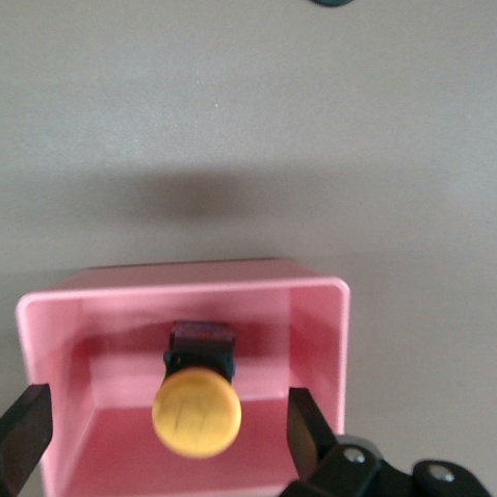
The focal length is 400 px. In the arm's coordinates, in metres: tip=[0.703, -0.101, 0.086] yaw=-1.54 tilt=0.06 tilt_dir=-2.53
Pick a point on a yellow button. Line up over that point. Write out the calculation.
Yellow button: pixel (195, 410)
Spot straight below the gripper: (174, 384)
Offset right in the image: about 0.009 m
Offset up in the image: about -0.008 m
Image right, in the arm's axes = (cos(yaw), sin(yaw)) = (cos(-1.54), sin(-1.54)) = (0.031, -1.000)
Image up, in the arm's axes = (-sin(yaw), cos(yaw)) = (1.000, 0.031)
Move = offset right * image right + offset up * image up = 0.009 * (0.031, -1.000) + (-0.008) * (1.000, 0.031) = (-0.008, -0.009) m
New position = tip + move = (0.703, -0.101) + (-0.008, -0.009) = (0.695, -0.110) m
Distance to move = sqrt((-0.008)^2 + (-0.009)^2) = 0.012 m
Lined up before the move (within 0.02 m)? 0.012 < 0.02, so yes
